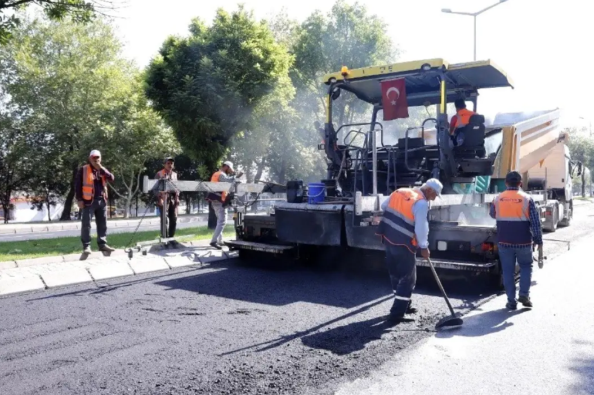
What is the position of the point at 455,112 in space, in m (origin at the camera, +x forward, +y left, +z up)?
(6.81, -2.17, 1.16)

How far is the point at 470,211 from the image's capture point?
279 inches

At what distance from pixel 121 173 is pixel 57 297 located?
57.5ft

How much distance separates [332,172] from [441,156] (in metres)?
1.65

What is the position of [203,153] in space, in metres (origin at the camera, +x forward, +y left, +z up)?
(13.17, 2.45, 1.14)

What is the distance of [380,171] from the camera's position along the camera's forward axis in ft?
22.7

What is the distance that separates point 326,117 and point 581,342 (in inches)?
175

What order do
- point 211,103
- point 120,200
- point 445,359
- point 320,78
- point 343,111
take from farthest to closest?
point 120,200
point 320,78
point 211,103
point 343,111
point 445,359

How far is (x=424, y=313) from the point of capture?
197 inches

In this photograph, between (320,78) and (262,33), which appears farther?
(320,78)

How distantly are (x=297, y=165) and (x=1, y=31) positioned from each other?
19539 mm

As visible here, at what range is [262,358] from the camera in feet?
12.1

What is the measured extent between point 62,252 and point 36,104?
52.6ft

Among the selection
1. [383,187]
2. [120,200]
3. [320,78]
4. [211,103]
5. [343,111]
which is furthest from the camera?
[120,200]

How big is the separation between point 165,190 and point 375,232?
284 centimetres

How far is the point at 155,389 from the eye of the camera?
10.3ft

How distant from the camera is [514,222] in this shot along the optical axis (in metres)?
5.34

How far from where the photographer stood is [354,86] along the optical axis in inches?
290

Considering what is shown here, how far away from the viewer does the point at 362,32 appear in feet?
67.3

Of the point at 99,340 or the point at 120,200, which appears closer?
the point at 99,340

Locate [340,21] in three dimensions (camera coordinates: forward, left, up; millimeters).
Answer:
(20581, -1790, 7269)

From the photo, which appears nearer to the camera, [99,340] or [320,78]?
[99,340]

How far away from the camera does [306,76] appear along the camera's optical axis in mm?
20937
